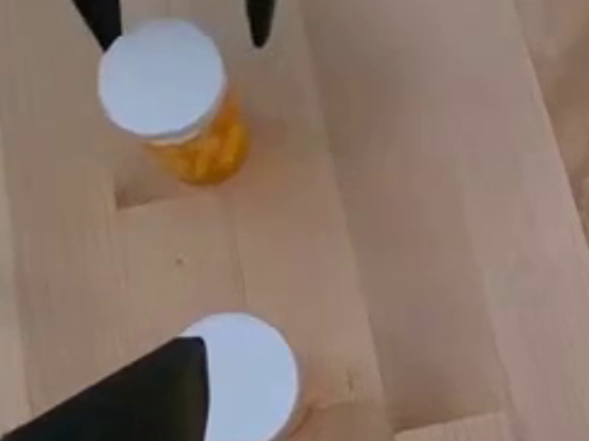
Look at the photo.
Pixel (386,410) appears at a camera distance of 30.4 cm.
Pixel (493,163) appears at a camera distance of 32.7 cm.
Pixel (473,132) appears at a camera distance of 33.2 cm.
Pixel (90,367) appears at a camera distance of 32.5 cm.
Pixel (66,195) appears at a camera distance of 34.8 cm.
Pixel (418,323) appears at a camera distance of 31.2 cm.
